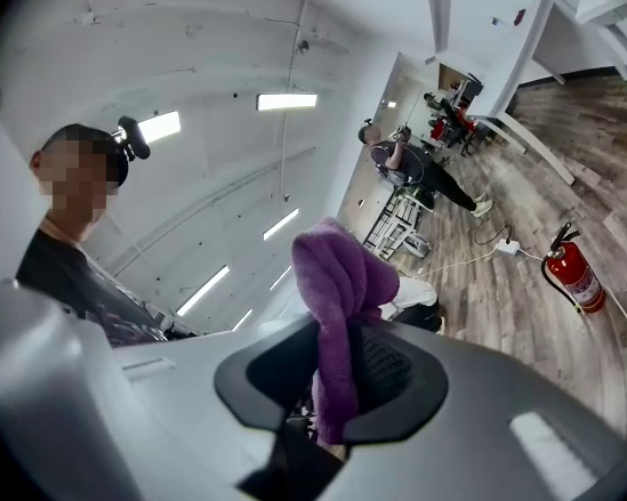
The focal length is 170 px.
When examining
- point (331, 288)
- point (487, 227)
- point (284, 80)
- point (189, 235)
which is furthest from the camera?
point (189, 235)

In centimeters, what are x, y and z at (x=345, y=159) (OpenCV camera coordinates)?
(76.2, -227.5, 389.1)

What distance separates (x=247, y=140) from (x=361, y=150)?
2.505 meters

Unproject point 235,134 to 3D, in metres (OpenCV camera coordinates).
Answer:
(-1.268, -1.766, 2.274)

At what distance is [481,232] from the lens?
125.5 cm

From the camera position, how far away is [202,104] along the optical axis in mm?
1560

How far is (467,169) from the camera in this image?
87.08 inches

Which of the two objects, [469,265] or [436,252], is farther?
[436,252]

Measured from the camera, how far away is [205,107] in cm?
161.9

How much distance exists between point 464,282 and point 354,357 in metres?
1.749

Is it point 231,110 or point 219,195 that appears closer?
point 231,110

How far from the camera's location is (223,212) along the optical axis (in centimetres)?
324.7

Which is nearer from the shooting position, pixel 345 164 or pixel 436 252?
pixel 436 252

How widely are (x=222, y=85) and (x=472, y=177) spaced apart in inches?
153.06

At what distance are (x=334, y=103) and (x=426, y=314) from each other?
14.149ft

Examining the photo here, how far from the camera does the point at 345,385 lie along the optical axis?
9.2cm

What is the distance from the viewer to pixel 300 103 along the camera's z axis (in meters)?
2.087

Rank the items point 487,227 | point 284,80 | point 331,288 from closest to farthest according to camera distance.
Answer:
point 331,288
point 487,227
point 284,80

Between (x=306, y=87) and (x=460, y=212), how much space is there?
3.352 m

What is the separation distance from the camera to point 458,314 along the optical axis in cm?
108.8

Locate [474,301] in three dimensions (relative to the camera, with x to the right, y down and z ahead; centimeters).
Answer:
(119.9, 43.4, 97.7)

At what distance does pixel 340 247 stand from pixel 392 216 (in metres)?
4.426

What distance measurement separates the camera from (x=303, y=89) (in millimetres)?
2323
